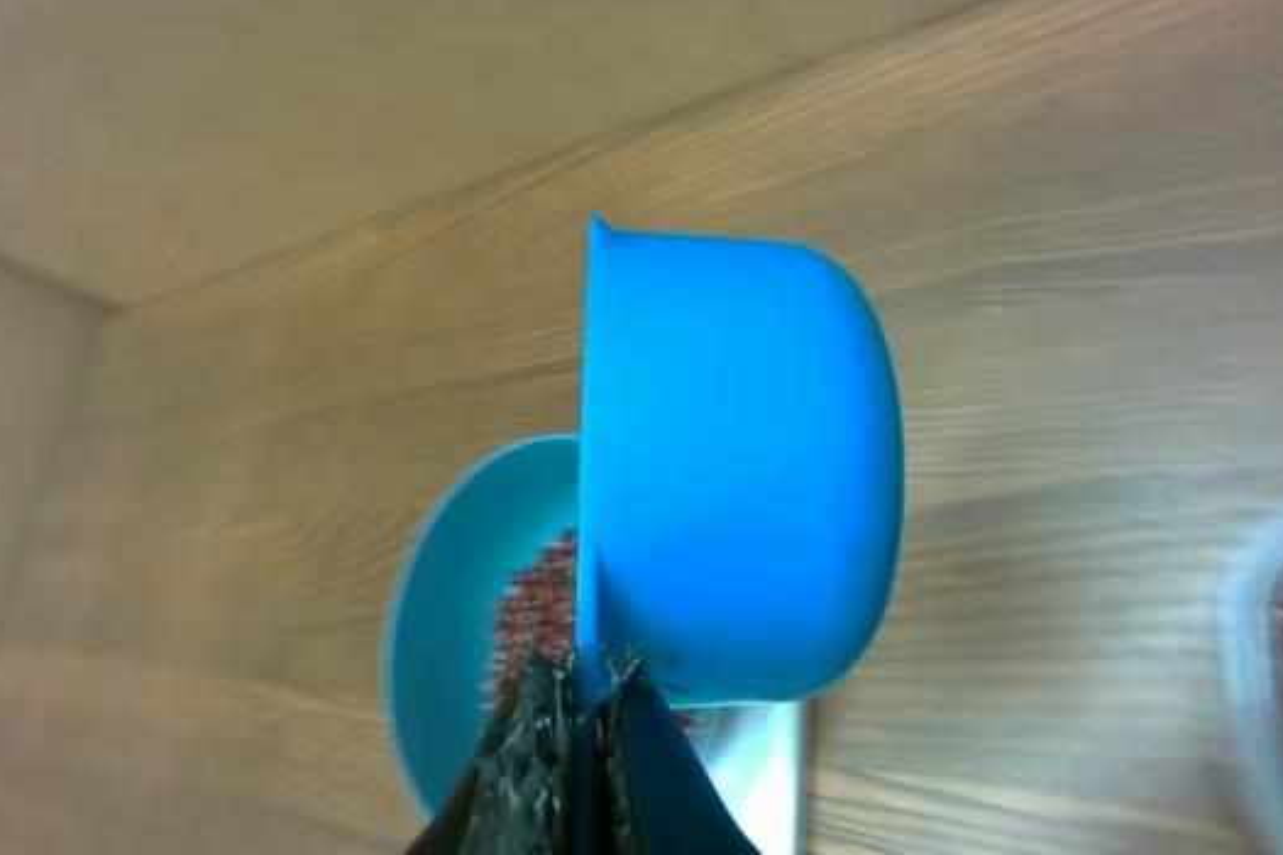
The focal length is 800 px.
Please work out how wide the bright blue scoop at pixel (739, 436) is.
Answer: about 4.5 cm
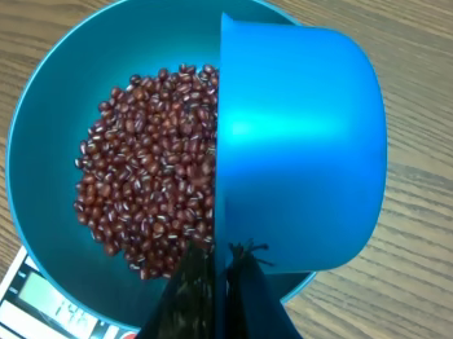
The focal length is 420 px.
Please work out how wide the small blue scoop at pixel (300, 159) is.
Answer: about 4.4 cm
